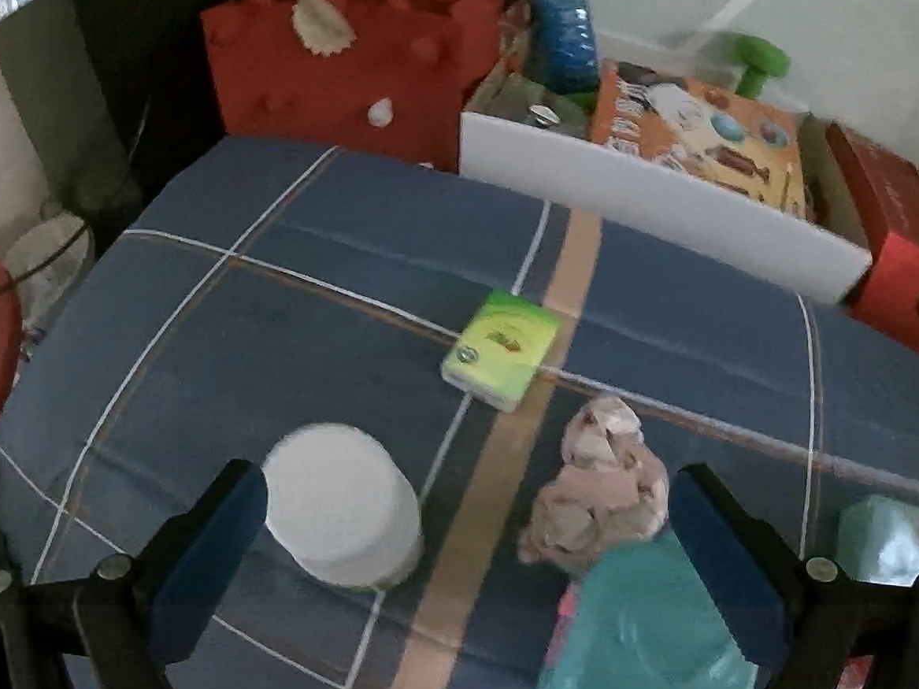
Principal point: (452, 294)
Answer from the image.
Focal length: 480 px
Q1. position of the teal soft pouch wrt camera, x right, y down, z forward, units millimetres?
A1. (64, 118, 132)

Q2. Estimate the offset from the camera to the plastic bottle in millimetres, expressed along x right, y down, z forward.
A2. (-40, 64, 147)

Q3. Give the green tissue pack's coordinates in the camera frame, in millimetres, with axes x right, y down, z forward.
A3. (22, 8, 277)

